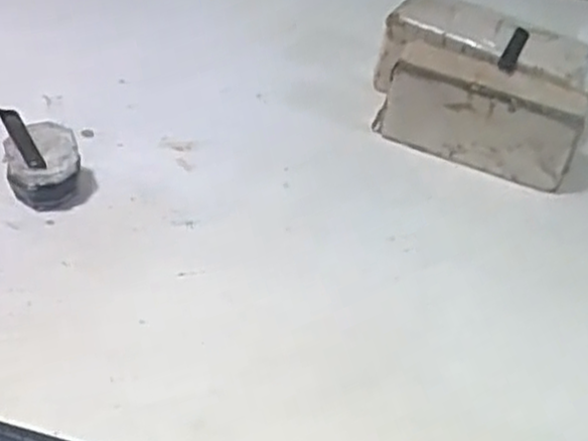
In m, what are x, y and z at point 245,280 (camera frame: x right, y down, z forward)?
(-0.045, 0.055, 0.691)

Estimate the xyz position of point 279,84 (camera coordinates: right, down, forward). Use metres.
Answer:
(-0.018, -0.168, 0.924)

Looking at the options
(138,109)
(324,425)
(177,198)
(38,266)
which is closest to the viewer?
(324,425)

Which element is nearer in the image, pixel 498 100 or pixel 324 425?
pixel 324 425

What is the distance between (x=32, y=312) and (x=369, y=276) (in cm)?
30.2

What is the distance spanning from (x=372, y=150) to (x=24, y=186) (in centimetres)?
37.8

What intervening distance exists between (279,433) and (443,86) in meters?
0.41

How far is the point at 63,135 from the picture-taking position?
0.72m

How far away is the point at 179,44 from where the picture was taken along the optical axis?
94.9 cm

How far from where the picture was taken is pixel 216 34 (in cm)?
96.8

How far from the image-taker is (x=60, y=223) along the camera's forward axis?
73.2 centimetres

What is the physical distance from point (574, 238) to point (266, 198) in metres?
0.32

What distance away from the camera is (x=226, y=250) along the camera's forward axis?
719 mm

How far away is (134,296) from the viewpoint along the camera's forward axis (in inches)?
26.06

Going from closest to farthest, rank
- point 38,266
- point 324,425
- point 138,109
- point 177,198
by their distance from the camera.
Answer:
1. point 324,425
2. point 38,266
3. point 177,198
4. point 138,109

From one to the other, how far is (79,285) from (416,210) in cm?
34.2

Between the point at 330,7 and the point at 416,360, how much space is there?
2.315 feet

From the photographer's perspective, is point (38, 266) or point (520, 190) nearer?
point (38, 266)

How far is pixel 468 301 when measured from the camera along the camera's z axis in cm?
68.7

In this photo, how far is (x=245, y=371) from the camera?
618 mm

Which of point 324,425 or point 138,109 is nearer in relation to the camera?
point 324,425

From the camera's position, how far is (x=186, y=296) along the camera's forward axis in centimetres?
66.7

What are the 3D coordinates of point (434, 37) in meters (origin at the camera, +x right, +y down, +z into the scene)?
(0.162, -0.211, 0.863)
